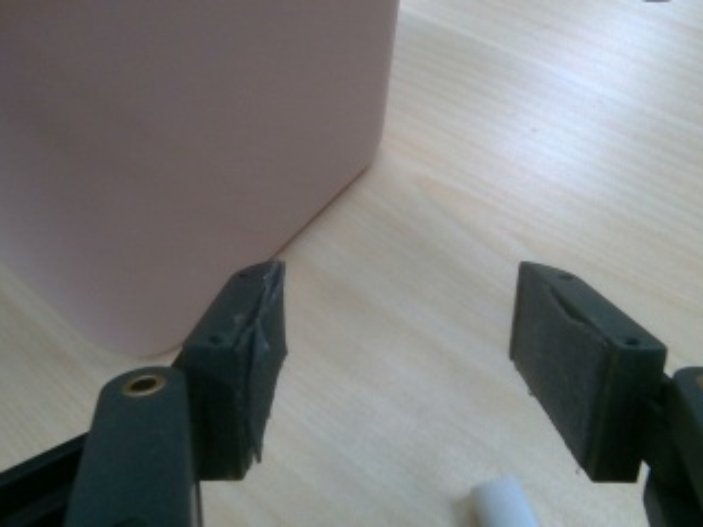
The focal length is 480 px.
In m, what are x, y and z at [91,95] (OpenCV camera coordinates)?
(-0.043, -0.028, 0.078)

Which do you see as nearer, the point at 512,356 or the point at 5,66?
the point at 5,66

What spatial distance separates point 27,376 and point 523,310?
162 mm

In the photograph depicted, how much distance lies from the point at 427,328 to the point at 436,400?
1.06 inches

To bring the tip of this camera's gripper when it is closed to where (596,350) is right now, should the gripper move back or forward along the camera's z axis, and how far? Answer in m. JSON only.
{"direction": "back", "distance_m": 0.041}

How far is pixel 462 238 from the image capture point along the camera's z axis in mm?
199

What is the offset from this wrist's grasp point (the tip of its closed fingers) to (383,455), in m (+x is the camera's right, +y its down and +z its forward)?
(0.000, 0.052, 0.038)

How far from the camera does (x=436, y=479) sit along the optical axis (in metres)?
0.146

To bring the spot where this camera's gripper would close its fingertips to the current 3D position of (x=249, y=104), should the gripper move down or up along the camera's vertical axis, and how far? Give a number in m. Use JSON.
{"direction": "up", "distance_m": 0.047}

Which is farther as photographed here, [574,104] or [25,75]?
[574,104]

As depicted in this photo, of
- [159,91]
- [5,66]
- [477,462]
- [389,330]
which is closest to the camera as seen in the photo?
[5,66]

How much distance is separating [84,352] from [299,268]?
0.082m

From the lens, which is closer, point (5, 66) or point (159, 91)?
point (5, 66)

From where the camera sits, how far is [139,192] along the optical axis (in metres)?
0.097

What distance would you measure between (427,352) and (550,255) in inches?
2.76

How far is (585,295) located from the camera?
0.084m

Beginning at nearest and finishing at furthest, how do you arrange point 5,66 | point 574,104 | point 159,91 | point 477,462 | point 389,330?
point 5,66 < point 159,91 < point 477,462 < point 389,330 < point 574,104

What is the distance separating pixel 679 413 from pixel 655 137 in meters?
0.227

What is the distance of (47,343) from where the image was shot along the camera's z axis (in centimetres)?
16.9

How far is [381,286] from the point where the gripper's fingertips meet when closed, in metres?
0.072

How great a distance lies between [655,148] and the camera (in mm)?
236

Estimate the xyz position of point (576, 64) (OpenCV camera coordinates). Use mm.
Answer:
(130, -115, 273)

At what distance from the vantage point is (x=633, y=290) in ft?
0.615

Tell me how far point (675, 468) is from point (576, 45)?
288 mm

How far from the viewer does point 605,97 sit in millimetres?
257

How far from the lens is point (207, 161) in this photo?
127 mm

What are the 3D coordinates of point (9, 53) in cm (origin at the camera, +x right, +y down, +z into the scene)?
(-4.8, -2.9, 6.6)
